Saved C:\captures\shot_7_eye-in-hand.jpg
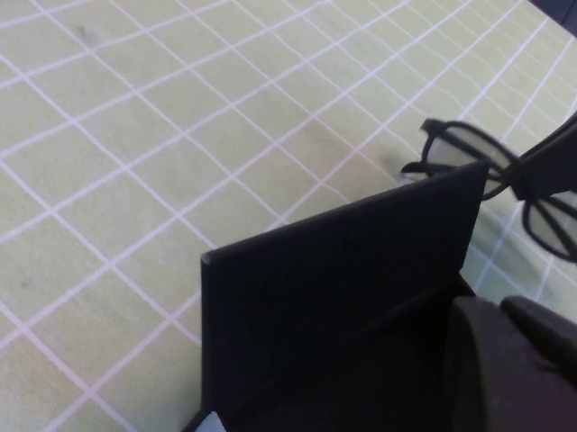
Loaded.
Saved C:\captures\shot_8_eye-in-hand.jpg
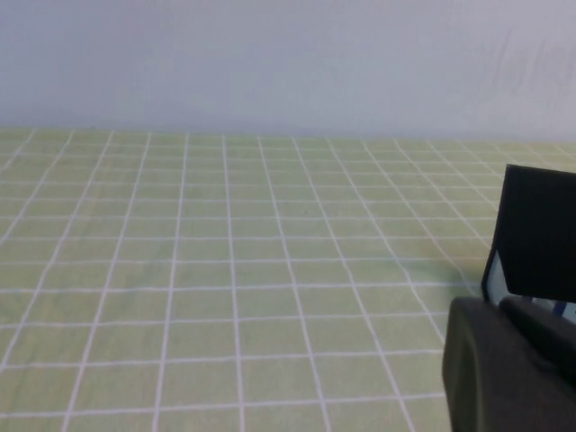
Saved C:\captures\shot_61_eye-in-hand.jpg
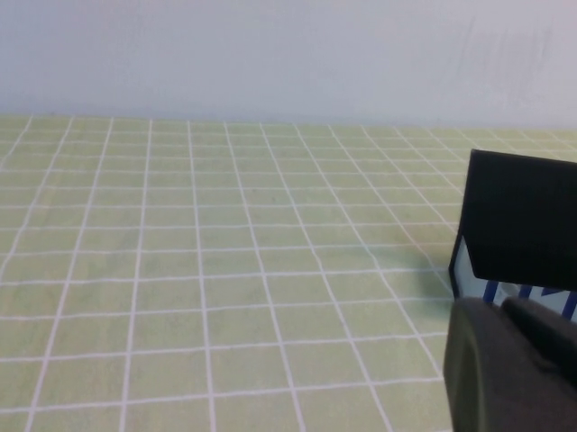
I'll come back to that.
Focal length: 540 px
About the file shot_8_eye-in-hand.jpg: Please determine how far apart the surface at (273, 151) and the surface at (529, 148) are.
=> 41.1 centimetres.
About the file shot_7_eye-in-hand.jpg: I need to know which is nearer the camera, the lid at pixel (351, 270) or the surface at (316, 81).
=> The lid at pixel (351, 270).
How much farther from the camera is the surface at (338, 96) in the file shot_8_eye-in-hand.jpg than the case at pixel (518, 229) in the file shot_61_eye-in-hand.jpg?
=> 36.2 centimetres.
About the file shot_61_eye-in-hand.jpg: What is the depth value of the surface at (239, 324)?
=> 43.6 centimetres.
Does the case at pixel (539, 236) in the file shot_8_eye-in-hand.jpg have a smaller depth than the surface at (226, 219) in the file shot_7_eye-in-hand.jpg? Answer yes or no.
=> No.
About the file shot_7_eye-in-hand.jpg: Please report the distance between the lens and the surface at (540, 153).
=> 34.0 centimetres.
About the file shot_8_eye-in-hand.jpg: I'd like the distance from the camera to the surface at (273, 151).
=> 78.5 centimetres.
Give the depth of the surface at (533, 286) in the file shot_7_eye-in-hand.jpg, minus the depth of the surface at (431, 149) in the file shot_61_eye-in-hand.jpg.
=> -43.4 centimetres.
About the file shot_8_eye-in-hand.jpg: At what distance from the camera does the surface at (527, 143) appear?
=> 88.0 centimetres.
